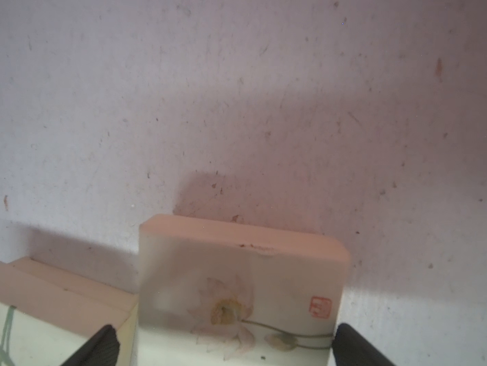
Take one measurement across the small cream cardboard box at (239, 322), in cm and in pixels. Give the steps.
Actual span ≈ 8.0 cm
Edges: (139, 309), (332, 334)
Span in pixels = √((332 - 139)² + (334 - 309)²) = 195 px
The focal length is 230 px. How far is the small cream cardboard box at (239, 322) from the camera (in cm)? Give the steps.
Distance = focal length · actual span / span in pixels = 230 · 8.0 / 195 = 9.4 cm
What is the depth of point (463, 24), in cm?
10.2
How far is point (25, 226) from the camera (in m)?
0.149
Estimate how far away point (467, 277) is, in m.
0.122
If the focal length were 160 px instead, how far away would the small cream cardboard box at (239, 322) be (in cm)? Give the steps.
Distance = focal length · actual span / span in pixels = 160 · 8.0 / 195 = 6.6 cm
